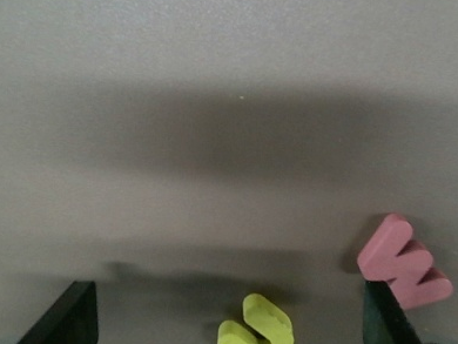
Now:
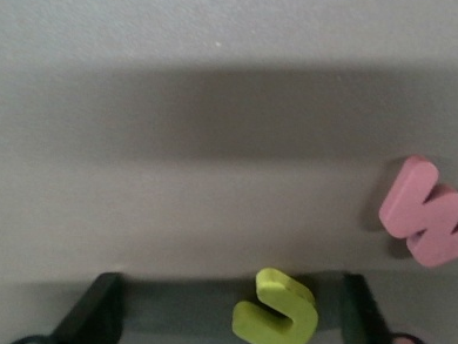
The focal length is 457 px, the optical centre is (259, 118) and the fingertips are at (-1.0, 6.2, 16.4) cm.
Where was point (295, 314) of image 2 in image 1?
[274, 337]
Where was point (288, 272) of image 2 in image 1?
[272, 300]
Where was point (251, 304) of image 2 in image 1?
[236, 324]
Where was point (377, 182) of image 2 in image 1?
[359, 232]
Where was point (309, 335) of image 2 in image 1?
out of view
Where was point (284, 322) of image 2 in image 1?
[264, 343]
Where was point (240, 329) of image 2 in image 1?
out of view
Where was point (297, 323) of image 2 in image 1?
out of view
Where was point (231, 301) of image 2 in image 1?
[219, 318]
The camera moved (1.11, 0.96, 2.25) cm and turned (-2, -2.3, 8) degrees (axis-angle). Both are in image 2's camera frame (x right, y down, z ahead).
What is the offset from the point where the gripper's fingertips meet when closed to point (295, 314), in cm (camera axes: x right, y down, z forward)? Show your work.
In image 1: (274, 337)
Lens distortion: small
Without the rotation = (274, 337) rotated by (2, 2.3, -8) degrees = (321, 313)
Disparity in x = 321 − 295 = 26 px
Pixels from centre = 321 − 259 = 62 px
Depth = (focal length × move right − pixels from centre × move ahead) / disparity = (457 × 1.11 − 62 × 2.25) / 26 = (507.27 − 139.5) / 26 = 367.77 / 26 = 14.1 cm
Right of the camera = (x − centre x) × depth / focal length = (295 − 259) × 14.1 / 457 = 1.1 cm
Down from the camera = (y − centre y) × depth / focal length = (314 − 118) × 14.1 / 457 = 6.0 cm
From the fingertips = (right, down, depth) − fingertips = (1.1, 6.0, 14.1) − (-1.0, 6.2, 16.4) = (2.1, -0.2, -2.3) cm
Between the fingers? maybe
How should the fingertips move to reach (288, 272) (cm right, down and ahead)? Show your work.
In image 1: (272, 300)
Lens distortion: small
Without the rotation = (272, 300) rotated by (2, 2.3, -8) degrees = (314, 278)
Disparity in x = 314 − 288 = 26 px
Pixels from centre = 314 − 259 = 55 px
Depth = (focal length × move right − pixels from centre × move ahead) / disparity = (457 × 1.11 − 55 × 2.25) / 26 = (507.27 − 123.75) / 26 = 383.52 / 26 = 14.8 cm
Right of the camera = (x − centre x) × depth / focal length = (288 − 259) × 14.8 / 457 = 0.9 cm
Down from the camera = (y − centre y) × depth / focal length = (272 − 118) × 14.8 / 457 = 5.0 cm
From the fingertips = (right, down, depth) − fingertips = (0.9, 5.0, 14.8) − (-1.0, 6.2, 16.4) = (1.9, -1.2, -1.6) cm
Between the fingers? maybe
